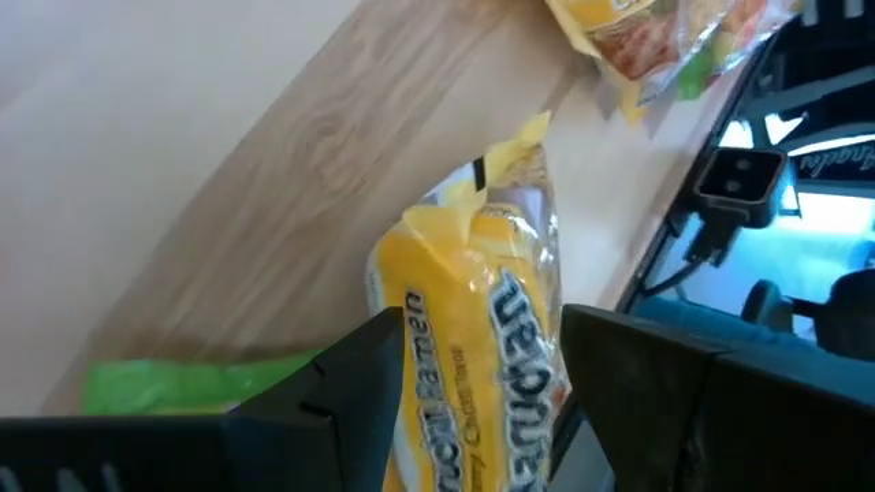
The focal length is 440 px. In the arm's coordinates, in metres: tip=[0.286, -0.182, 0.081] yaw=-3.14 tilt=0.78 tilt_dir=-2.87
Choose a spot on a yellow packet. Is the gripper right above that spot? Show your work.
Yellow packet: at (462, 264)
Going straight down, the gripper lands at: (443, 314)
Error right in the picture ≈ 0.005 m
Error up in the picture ≈ 0.014 m
Picture right, in the arm's axes = (cos(yaw), sin(yaw)) = (cos(-3.14), sin(-3.14)) = (-1.000, -0.002)
Picture up, in the arm's axes = (-sin(yaw), cos(yaw)) = (0.002, -1.000)
Move = error right × picture right + error up × picture up = 0.005 × (-1.000, -0.002) + 0.014 × (0.002, -1.000) = (-0.005, -0.014) m
Target = tip + move = (0.286, -0.182) + (-0.005, -0.014) = (0.281, -0.196) m
Length of the move = √((-0.005)² + (-0.014)²) = 0.015 m
Lined up (within 0.02 m)? 0.015 < 0.02, so yes
